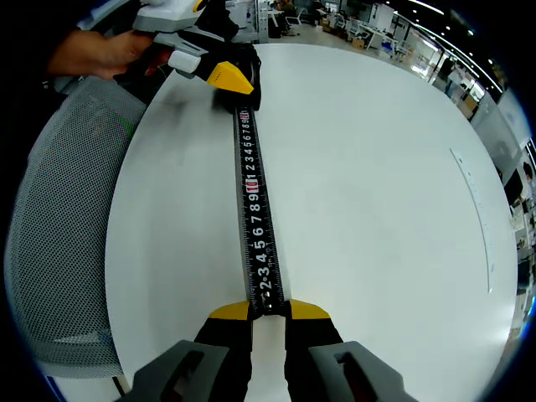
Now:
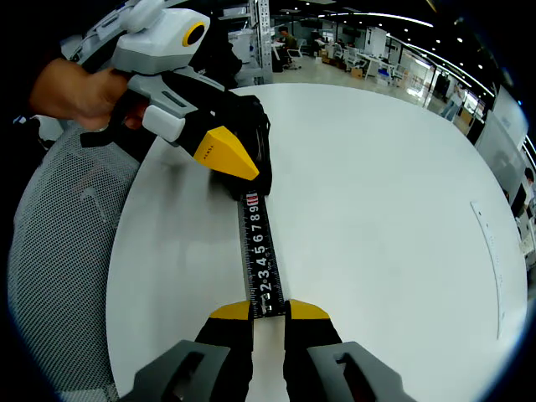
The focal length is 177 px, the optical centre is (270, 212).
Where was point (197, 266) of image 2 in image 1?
[197, 160]
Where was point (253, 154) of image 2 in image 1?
[248, 78]
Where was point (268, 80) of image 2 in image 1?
[264, 42]
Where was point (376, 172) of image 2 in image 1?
[351, 103]
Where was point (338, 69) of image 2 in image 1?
[339, 38]
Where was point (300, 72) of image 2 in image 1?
[298, 39]
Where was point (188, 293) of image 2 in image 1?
[188, 181]
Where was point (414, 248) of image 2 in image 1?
[385, 157]
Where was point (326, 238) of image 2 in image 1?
[302, 137]
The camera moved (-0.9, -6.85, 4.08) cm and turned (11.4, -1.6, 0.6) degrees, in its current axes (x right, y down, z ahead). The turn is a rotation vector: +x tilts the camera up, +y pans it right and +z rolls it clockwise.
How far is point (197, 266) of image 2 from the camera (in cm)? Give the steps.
Match in image 1: (197, 160)
Lens distortion: too large to triangulate
Depth by eye ~ 14.5 cm
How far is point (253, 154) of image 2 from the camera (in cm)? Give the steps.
Match in image 1: (248, 78)
Lens distortion: too large to triangulate
Depth by eye ~ 15.7 cm
